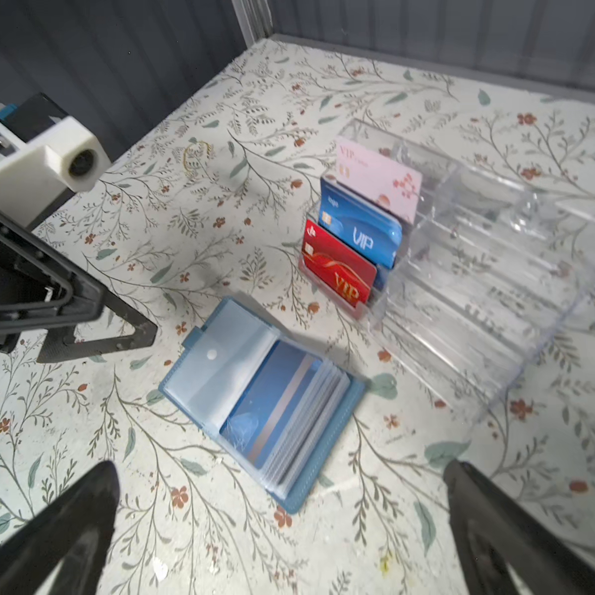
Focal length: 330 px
(1) If a strip of tape covers one side edge of the picture far enough to hide the blue credit card at (268,407) but not the pink-white card at (379,178), which edge is it on: left or right?
Solution: left
(2) If someone viewed this photo upside down, would the pink-white card at (379,178) look lower than the blue credit card at (268,407) to them?
Solution: yes
(3) Excluding the object nearer the right edge of the view, which one remains, the blue credit card at (268,407) or the pink-white card at (379,178)?
Solution: the blue credit card
(4) Which side of the photo, top or bottom, should a crop start from so that the blue credit card at (268,407) disappears before the red VIP card at (341,275)?
Solution: bottom
